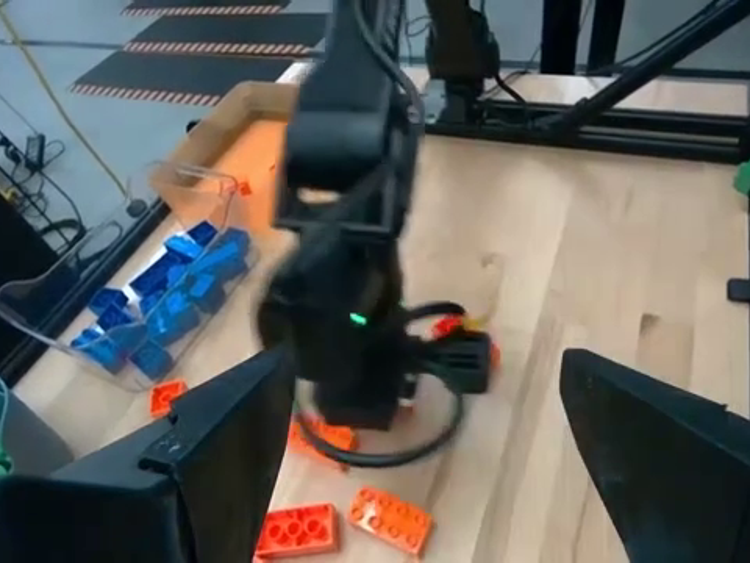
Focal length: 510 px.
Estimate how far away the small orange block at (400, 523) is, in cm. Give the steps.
Actual size ≈ 6.8 cm
Edges: (354, 500), (426, 536)
Size in pixels = sqrt((426 - 354)^2 + (536 - 500)^2) = 80 px
Depth = focal length * actual size / size in pixels = 510 * 6.8 / 80 = 43.4 cm
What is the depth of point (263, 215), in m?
0.698
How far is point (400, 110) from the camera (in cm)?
31.9
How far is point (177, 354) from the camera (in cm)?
57.3
